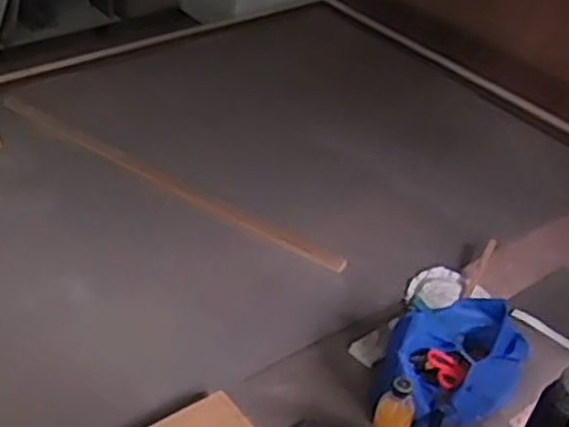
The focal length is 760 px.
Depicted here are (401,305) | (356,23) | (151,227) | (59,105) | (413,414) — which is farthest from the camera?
(356,23)

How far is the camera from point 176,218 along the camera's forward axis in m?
1.742

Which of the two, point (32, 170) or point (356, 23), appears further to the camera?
point (356, 23)

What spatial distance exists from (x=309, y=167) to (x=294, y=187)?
6.1 centimetres

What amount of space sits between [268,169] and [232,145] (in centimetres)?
11.9

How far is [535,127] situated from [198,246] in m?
0.850

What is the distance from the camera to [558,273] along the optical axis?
1519mm

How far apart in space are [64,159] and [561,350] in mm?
1191

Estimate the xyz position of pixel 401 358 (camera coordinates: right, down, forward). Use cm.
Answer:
(18.7, 23.4, 122.5)

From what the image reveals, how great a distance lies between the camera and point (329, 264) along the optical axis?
62.83 inches

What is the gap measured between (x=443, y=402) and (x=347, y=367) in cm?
19.5

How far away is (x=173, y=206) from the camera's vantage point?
1.732m

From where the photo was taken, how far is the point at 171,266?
1.797 m

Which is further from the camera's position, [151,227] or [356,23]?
[356,23]

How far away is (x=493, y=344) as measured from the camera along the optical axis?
1.357 meters

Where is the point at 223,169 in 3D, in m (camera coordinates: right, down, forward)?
(-0.157, -0.112, 1.950)

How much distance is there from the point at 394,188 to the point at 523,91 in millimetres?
402

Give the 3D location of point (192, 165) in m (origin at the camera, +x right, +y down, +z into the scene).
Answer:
(-0.242, -0.125, 1.984)

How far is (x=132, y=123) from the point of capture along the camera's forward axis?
1.994 meters

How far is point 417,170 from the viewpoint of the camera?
177.9 cm

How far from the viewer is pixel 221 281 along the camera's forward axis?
1.788 meters

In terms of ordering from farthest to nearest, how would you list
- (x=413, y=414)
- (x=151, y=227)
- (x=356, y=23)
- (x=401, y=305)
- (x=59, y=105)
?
(x=356, y=23) → (x=59, y=105) → (x=151, y=227) → (x=401, y=305) → (x=413, y=414)

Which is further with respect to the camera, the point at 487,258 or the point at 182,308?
the point at 182,308
